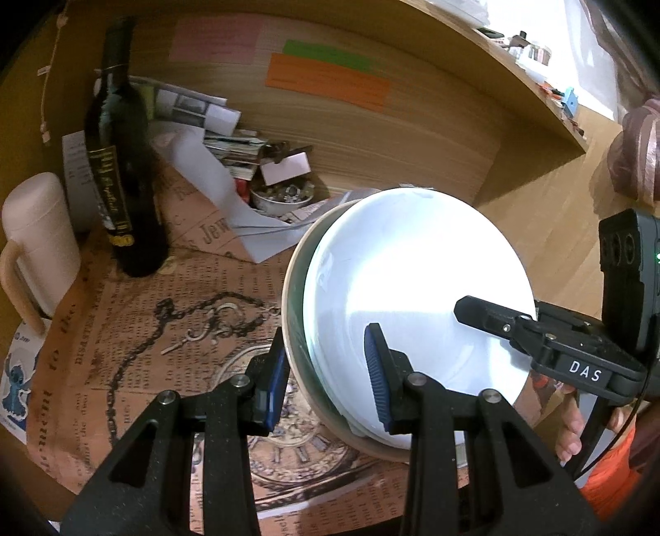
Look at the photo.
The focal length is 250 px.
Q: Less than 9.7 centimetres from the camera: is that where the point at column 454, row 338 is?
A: No.
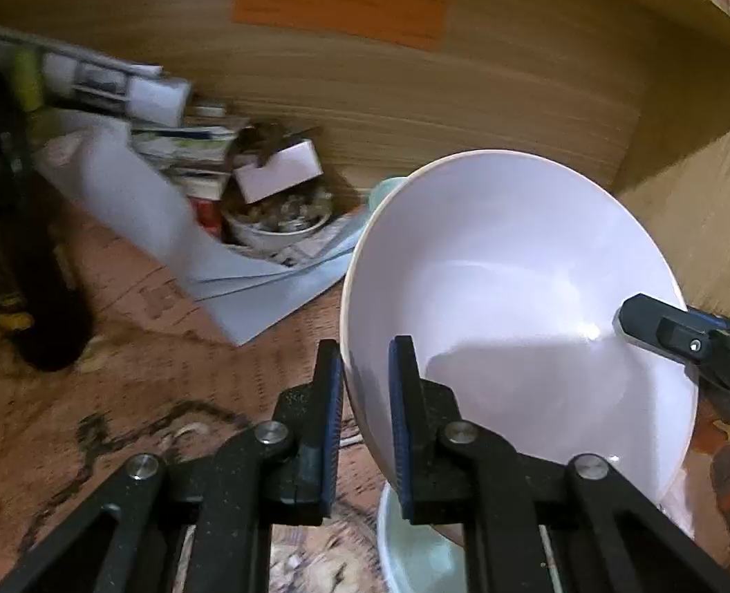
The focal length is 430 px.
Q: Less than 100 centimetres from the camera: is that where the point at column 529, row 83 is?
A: Yes.
